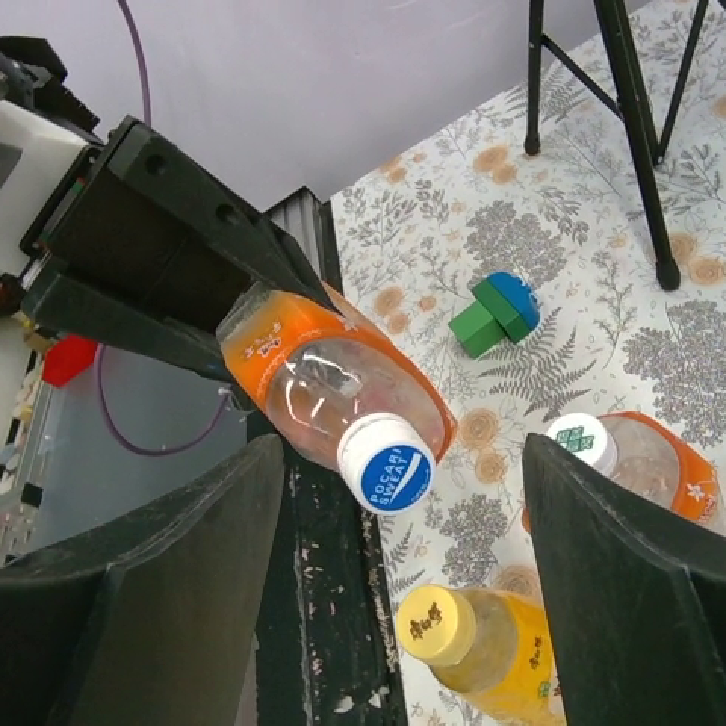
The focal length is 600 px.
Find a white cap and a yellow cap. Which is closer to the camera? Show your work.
White cap: pixel (386, 462), depth ≈ 19.5 cm
Yellow cap: pixel (436, 619), depth ≈ 23.9 cm
Compare the depths: 19.5 < 23.9
Closer: white cap
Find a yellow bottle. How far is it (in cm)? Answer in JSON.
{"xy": [480, 639], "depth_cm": 24.4}
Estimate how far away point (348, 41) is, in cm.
74.9
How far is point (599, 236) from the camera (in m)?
0.58
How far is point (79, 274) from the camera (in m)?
0.24
